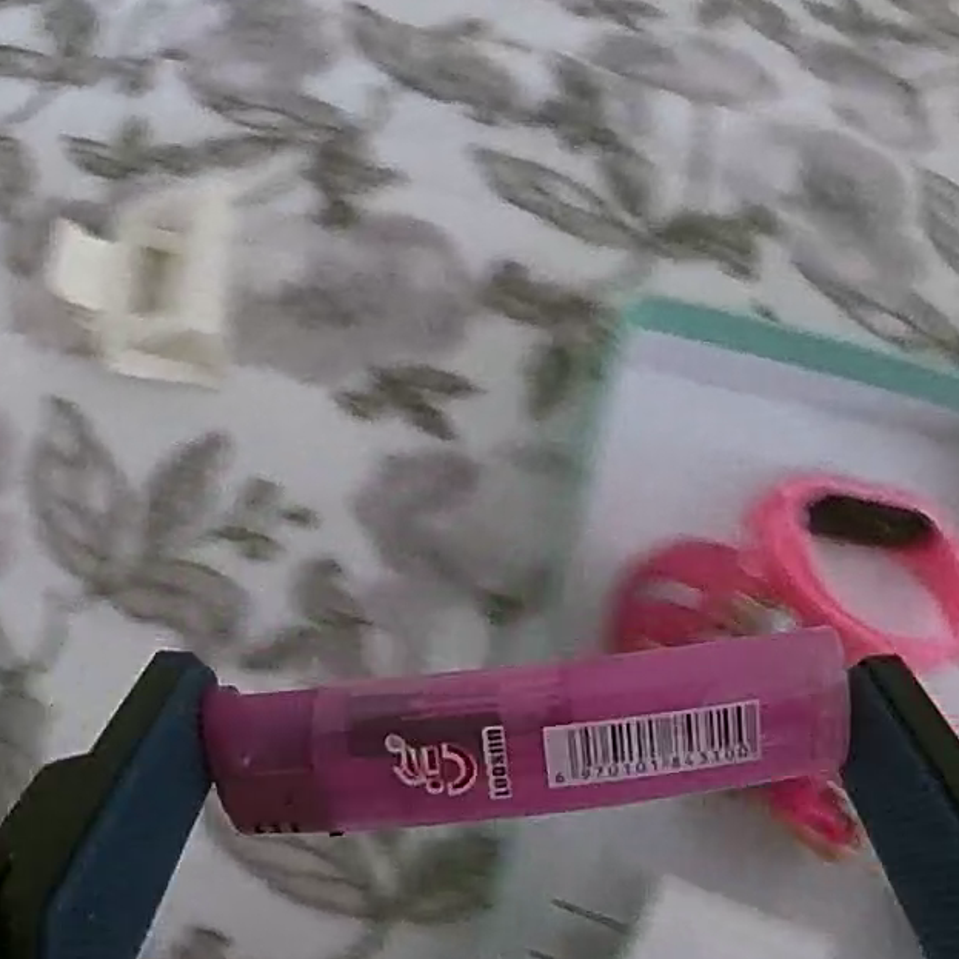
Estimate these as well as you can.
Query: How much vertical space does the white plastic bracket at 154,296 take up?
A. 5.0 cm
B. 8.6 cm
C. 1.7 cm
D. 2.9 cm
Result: D.
